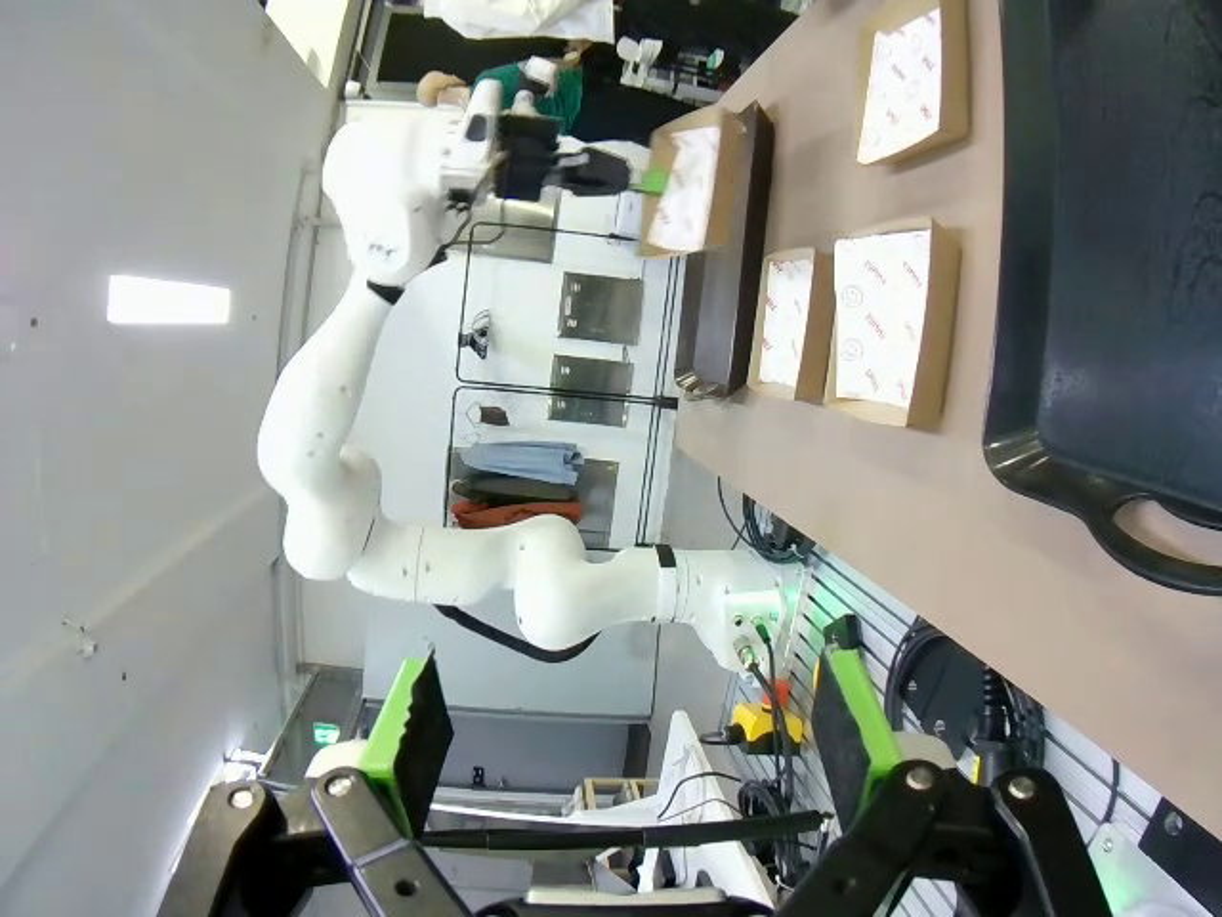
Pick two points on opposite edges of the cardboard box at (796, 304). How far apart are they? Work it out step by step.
Actual size ≈ 14.8 cm
Edge pixels: (785, 397), (803, 249)
Size in the image = √((803 - 785)² + (397 - 249)²) = 149 px
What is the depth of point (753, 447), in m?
0.785
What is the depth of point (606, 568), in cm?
95.6
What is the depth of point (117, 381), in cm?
201.6
